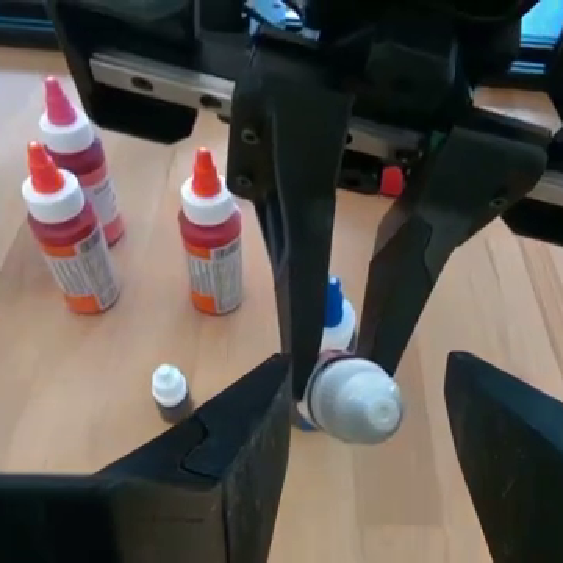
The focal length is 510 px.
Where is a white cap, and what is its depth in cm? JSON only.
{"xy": [355, 398], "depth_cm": 10.5}
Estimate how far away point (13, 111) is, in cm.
45.1
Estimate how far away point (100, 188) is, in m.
0.320
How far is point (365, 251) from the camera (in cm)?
38.3
